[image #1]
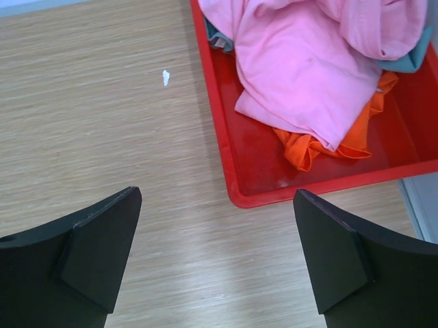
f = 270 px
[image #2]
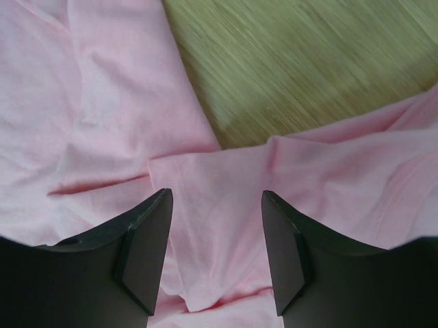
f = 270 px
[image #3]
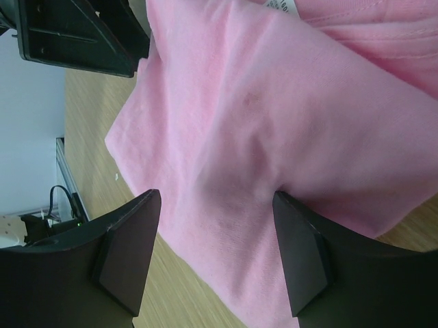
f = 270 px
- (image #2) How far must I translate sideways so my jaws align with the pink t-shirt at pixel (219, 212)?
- right by 0.2 cm
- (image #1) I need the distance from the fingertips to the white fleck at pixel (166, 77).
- 33.6 cm
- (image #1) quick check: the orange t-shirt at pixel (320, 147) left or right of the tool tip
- right
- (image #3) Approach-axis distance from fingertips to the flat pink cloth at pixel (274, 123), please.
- 1.8 cm
